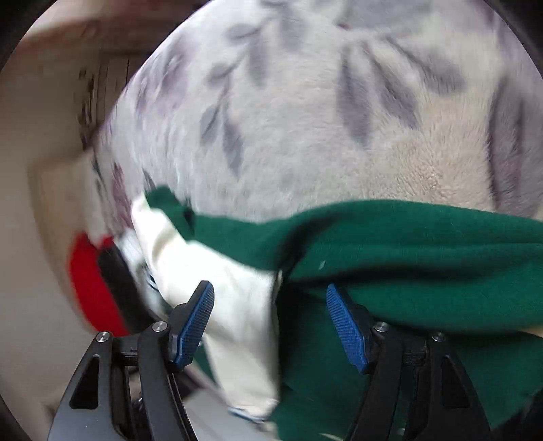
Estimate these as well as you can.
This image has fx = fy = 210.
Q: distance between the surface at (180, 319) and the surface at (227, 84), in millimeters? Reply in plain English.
Estimated: 202 millimeters.

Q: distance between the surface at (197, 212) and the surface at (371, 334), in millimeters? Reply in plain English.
Estimated: 243 millimeters.

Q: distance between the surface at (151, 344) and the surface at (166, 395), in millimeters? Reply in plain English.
Estimated: 26 millimeters.

